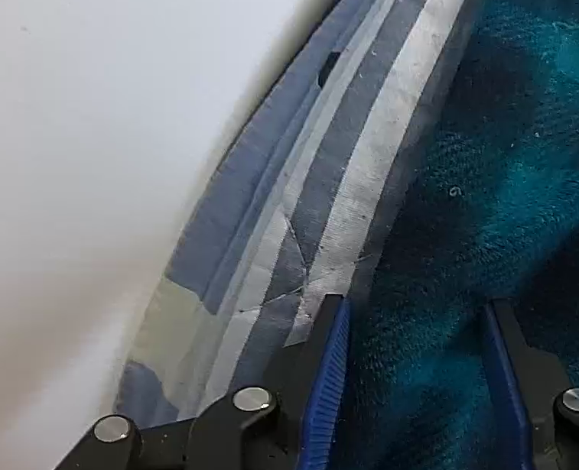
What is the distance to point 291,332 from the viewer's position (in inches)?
4.89

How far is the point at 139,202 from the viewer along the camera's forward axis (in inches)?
5.21

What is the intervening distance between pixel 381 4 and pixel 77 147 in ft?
0.361

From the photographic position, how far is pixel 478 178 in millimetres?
117

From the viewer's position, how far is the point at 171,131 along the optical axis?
13.3 cm

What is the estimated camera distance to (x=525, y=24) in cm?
12.8

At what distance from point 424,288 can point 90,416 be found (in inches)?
4.62

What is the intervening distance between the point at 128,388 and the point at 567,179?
0.151 meters

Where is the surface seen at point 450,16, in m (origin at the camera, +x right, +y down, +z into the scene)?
(0.051, -0.073, 0.138)

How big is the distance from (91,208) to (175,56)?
0.150 ft

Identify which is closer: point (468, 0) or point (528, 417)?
point (528, 417)

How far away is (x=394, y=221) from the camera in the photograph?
0.125 metres

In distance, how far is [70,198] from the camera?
0.107 meters

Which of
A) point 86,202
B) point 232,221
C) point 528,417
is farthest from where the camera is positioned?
point 232,221

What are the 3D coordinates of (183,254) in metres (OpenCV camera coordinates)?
(-0.035, 0.007, 0.152)

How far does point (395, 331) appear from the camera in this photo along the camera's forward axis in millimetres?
116

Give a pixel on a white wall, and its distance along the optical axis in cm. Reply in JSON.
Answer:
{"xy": [28, 53], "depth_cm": 7.7}

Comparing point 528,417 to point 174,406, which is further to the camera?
point 174,406
